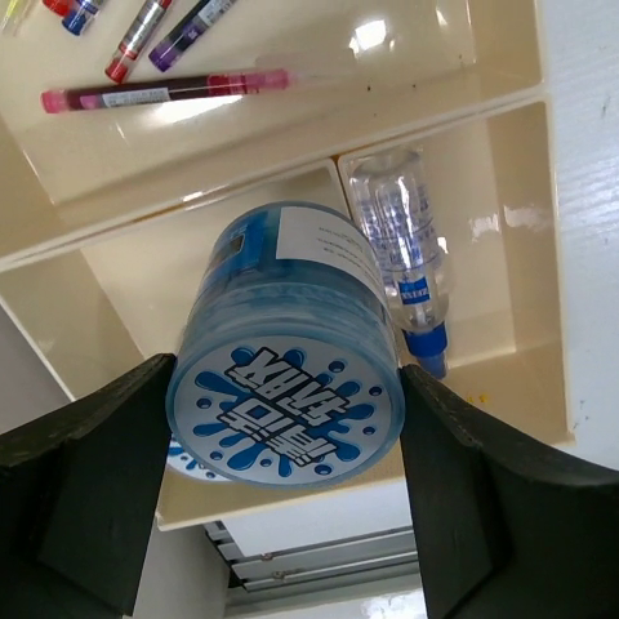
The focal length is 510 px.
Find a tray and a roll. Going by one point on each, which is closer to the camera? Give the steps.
Tray: pixel (501, 78), depth ≈ 18.9 cm
Roll: pixel (283, 324), depth ≈ 11.6 cm
Compare the depths: 11.6 < 18.9
Answer: roll
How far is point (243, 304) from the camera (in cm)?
12.4
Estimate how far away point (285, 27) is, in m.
0.22
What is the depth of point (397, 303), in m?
0.26
